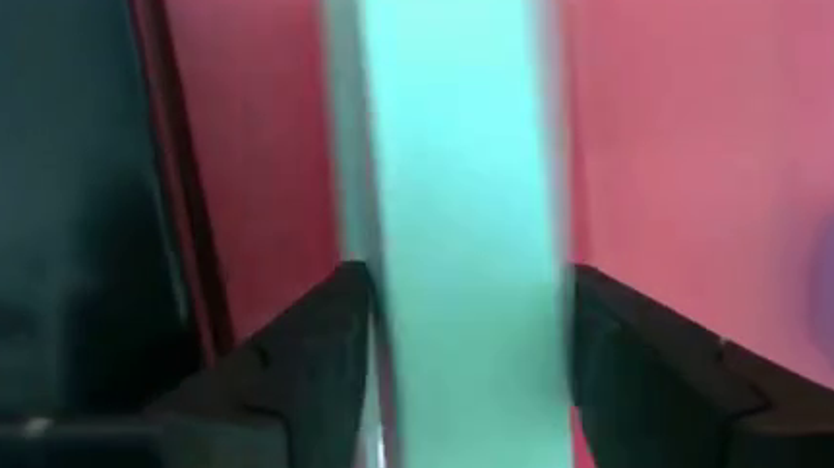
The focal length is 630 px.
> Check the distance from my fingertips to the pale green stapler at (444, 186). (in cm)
2.3 cm
